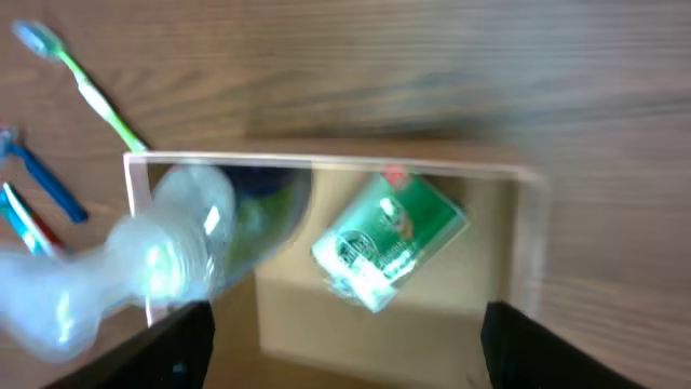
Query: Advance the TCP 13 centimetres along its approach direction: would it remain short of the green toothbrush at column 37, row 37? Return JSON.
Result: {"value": true}
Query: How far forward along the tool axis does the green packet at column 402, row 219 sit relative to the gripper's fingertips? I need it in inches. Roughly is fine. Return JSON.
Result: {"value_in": 5}
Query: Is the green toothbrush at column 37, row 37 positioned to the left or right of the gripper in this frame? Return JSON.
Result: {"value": "left"}
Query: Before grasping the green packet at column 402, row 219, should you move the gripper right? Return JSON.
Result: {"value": true}
